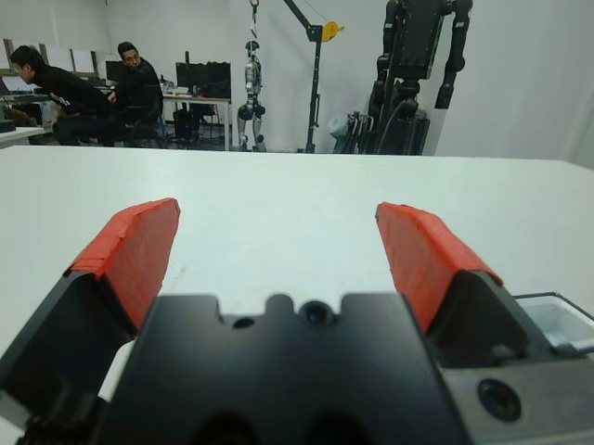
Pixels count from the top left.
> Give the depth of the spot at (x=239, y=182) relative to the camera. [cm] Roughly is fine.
45 centimeters
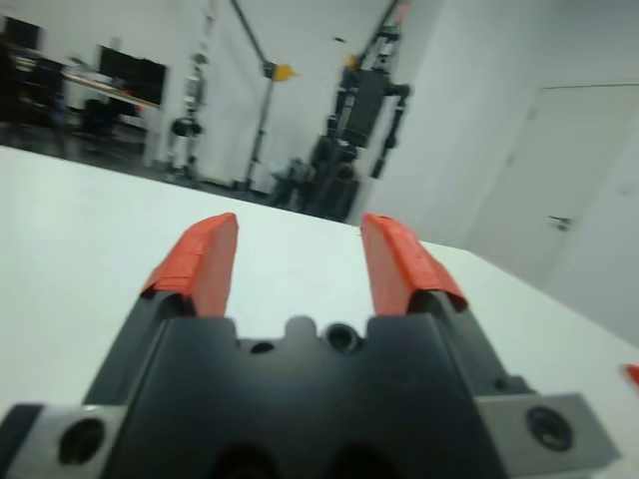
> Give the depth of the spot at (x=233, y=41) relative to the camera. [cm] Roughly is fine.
271 centimeters
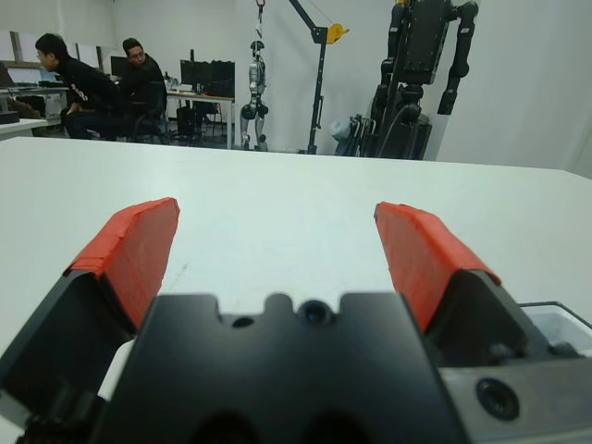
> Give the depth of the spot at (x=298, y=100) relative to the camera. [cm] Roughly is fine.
270 centimeters
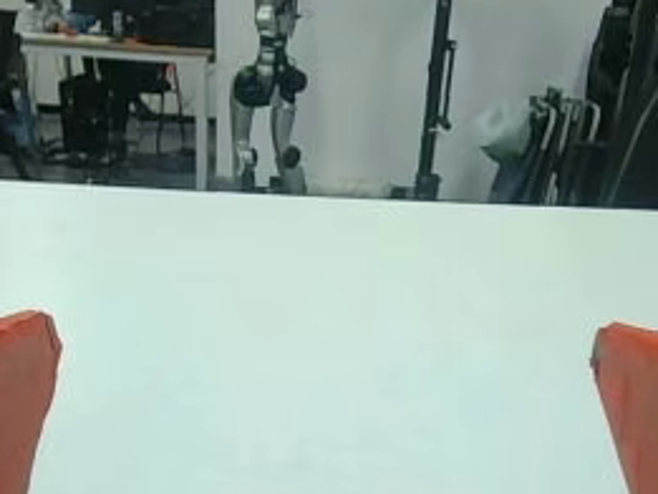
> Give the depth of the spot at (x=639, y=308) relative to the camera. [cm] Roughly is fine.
45 centimeters
